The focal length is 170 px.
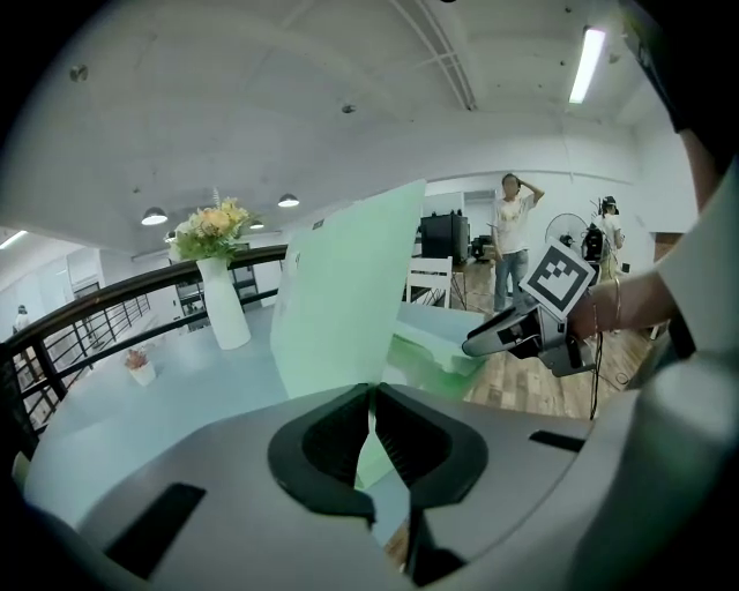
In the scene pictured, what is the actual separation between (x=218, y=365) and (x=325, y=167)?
15.633 ft

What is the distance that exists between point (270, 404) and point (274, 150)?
182.36 inches

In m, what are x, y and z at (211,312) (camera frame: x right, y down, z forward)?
(-0.388, 0.035, 0.344)

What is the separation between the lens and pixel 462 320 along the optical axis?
0.448 metres

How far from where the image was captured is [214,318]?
34.8cm

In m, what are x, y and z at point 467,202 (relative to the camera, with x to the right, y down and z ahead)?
(2.866, -2.805, 4.331)

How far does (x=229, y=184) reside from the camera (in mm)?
3355

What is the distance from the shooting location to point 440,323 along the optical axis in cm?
44.2

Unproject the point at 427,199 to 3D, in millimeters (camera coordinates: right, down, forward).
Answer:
(1703, -2879, 4511)

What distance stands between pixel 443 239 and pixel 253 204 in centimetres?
581.3

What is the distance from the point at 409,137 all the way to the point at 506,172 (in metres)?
1.830

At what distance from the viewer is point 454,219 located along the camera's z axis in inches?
58.17

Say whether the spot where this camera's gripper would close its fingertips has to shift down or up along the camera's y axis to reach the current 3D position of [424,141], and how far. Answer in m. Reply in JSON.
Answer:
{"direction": "up", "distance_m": 2.908}

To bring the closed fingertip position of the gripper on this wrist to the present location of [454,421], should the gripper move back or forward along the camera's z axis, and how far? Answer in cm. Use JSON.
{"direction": "back", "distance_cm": 5.0}

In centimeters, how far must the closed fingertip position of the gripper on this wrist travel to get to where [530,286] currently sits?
18.7

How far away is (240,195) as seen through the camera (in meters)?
3.998

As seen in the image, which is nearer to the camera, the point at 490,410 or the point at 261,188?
the point at 490,410

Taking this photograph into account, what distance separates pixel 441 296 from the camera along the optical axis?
279.7 cm

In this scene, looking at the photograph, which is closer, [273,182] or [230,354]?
[230,354]

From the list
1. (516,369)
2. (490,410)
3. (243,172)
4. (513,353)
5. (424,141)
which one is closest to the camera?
(490,410)

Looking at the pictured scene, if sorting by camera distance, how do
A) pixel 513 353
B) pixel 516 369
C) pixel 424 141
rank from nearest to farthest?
pixel 513 353, pixel 516 369, pixel 424 141

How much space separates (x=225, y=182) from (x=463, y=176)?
547.6 centimetres

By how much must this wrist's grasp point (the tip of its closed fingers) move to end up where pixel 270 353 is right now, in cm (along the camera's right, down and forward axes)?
(-22.7, 7.1, 24.0)

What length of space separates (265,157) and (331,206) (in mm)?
2019

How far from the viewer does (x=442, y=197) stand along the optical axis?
169.08 inches

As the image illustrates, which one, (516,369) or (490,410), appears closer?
(490,410)

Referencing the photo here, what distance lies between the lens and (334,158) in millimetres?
3413
